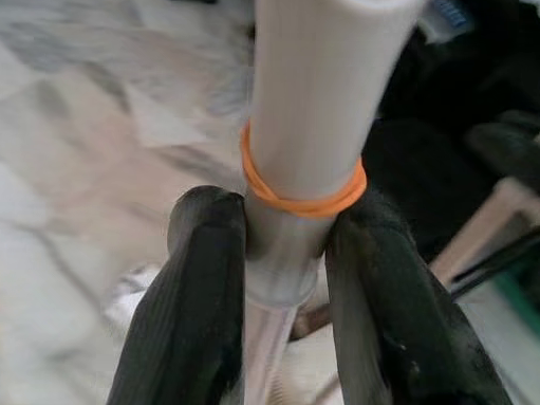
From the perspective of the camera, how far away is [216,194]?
0.089 m

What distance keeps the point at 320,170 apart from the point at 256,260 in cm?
3.3

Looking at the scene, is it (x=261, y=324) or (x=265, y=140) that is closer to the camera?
(x=265, y=140)

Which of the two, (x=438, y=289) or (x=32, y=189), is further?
(x=32, y=189)

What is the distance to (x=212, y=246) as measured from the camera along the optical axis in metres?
0.067

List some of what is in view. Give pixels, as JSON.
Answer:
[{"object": "orange rubber band", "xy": [308, 208]}]

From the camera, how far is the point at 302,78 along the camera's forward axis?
2.41 inches

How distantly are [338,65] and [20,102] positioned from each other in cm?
108.1

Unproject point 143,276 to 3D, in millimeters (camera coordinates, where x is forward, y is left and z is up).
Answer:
(802, 238, -138)

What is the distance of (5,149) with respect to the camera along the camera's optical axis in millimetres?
874

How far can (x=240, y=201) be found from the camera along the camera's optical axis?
89mm

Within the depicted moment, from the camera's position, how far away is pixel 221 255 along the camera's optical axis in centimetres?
6.5

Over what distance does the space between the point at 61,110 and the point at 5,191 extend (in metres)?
0.251

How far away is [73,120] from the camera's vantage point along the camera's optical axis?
0.985 metres

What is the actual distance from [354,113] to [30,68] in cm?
116.9

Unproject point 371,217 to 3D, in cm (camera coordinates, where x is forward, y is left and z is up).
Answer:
(7.6, -1.8, -0.2)

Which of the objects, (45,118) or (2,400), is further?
(45,118)

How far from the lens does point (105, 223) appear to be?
0.882 m
